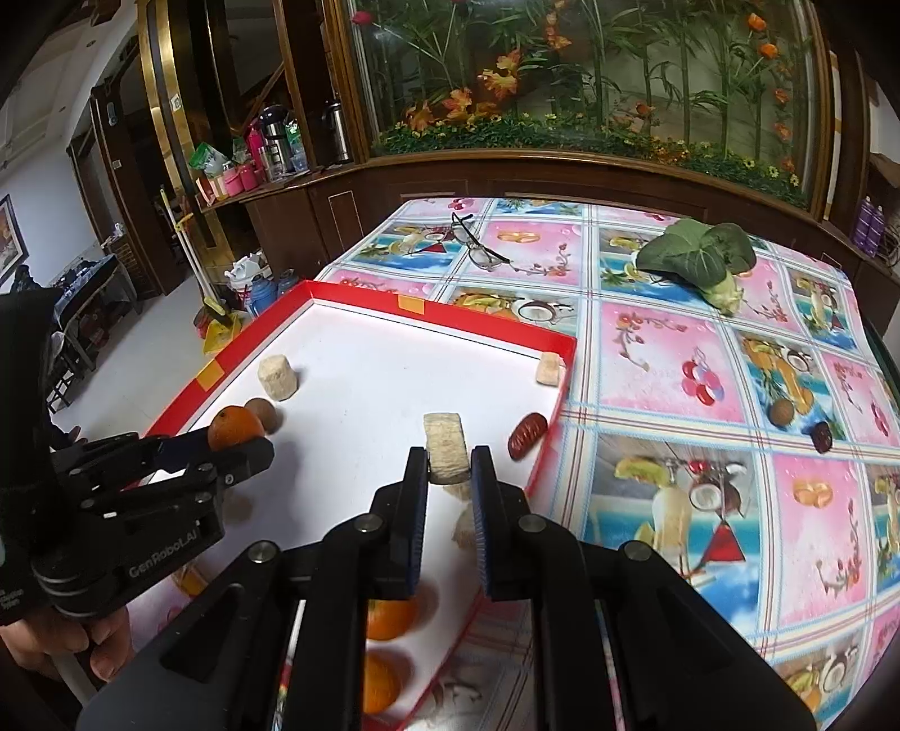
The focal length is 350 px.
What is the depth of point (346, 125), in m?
1.009
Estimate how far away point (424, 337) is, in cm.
26.3
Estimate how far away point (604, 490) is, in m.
0.167
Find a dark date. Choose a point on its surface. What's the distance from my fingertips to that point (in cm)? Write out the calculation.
Where the fingertips would meet: at (449, 466), depth ~ 12.9 cm
Dark date: at (526, 435), depth ~ 18.4 cm
Ahead = object depth - fingertip depth = 18.4 - 12.9 = 5.5 cm
Right of the fingertips ~ 4.3 cm
Down from the fingertips ~ -0.1 cm
Straight-line distance = sqrt(ahead**2 + right**2 + down**2) = sqrt(5.5**2 + 4.3**2 + (-0.1)**2) = 7.0 cm
